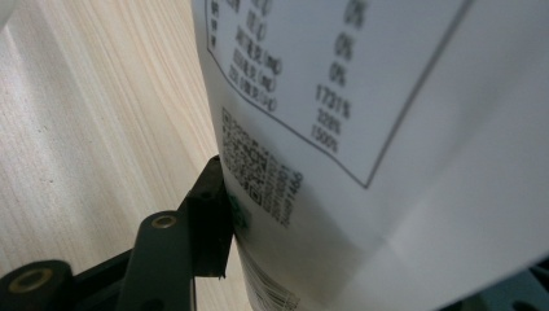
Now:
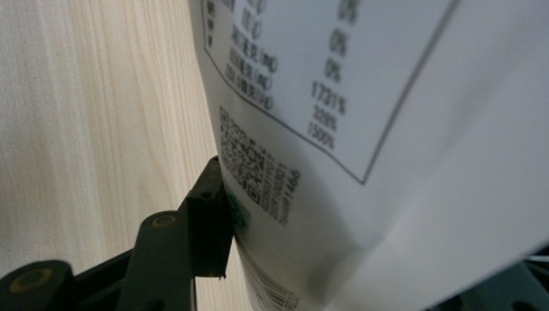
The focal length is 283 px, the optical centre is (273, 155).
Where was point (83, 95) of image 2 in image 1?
[129, 143]
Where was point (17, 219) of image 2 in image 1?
[106, 250]
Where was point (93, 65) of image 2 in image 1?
[130, 117]
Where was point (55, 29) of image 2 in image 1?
[94, 100]
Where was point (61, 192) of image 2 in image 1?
[132, 223]
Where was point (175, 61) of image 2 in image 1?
[199, 90]
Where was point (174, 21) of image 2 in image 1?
[188, 57]
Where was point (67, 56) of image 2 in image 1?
[109, 117]
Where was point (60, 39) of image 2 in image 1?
[100, 106]
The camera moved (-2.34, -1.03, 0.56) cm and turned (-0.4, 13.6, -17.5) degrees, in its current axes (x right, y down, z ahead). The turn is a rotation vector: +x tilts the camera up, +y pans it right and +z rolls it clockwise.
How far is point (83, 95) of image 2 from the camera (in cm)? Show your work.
In image 1: (129, 143)
Lens distortion: small
Without the rotation = (129, 143) rotated by (0.4, -13.6, 17.5) degrees = (45, 77)
Parallax in x = 45 - 83 = -38 px
Pixels from centre = 45 - 273 = -228 px
Depth = (focal length * move right - pixels from centre * move ahead) / parallax = (283 * (-2.34) - (-228) * 0.56) / (-38) = (-662.22 - (-127.68)) / (-38) = -534.54 / (-38) = 14.1 cm
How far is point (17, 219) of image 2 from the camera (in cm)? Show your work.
In image 1: (106, 250)
Lens distortion: small
Without the rotation = (106, 250) rotated by (0.4, -13.6, 17.5) degrees = (-28, 190)
Parallax in x = -28 - 17 = -45 px
Pixels from centre = -28 - 273 = -301 px
Depth = (focal length * move right - pixels from centre * move ahead) / parallax = (283 * (-2.34) - (-301) * 0.56) / (-45) = (-662.22 - (-168.56)) / (-45) = -493.66 / (-45) = 11.0 cm
